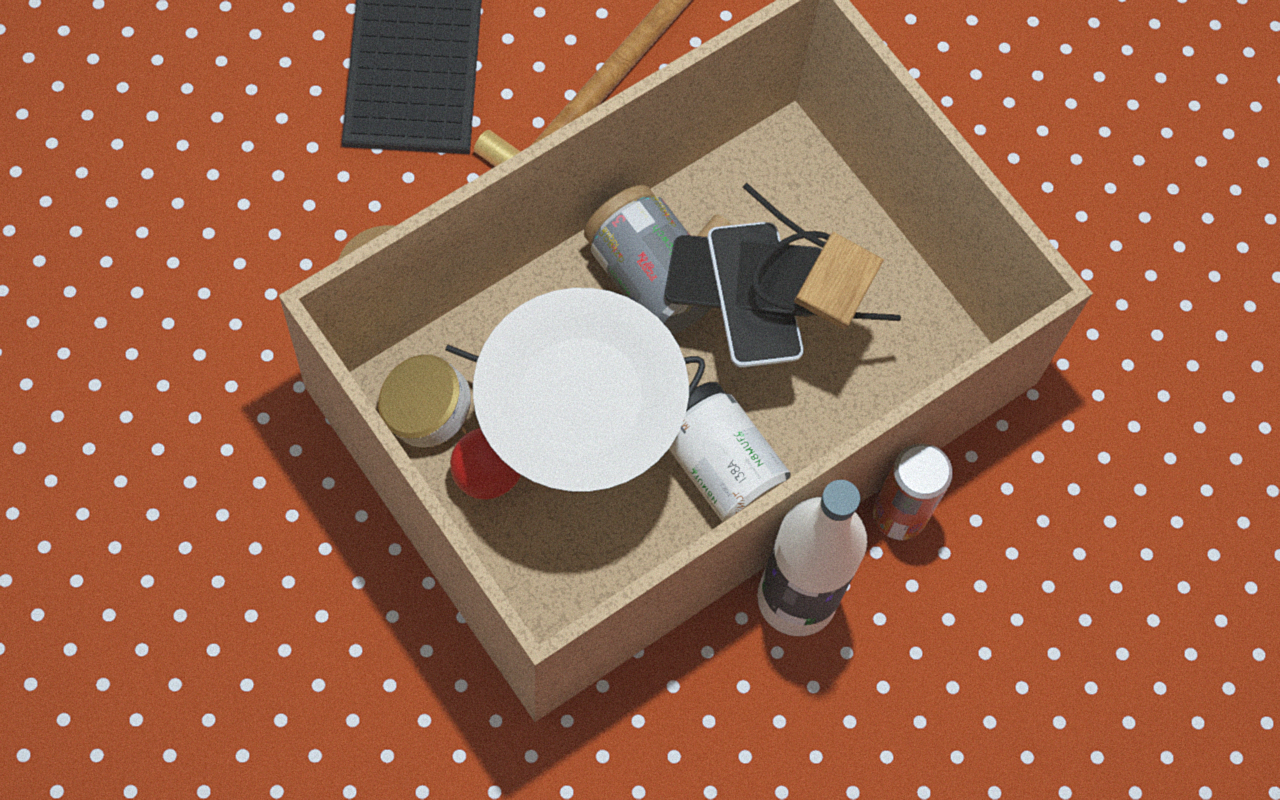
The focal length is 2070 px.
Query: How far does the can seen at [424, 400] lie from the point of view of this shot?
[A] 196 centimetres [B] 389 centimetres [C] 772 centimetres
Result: [A]
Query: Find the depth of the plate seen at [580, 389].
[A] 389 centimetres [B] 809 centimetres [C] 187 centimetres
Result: [C]
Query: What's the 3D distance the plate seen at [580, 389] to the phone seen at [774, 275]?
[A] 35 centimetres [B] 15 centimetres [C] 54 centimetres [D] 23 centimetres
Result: [D]
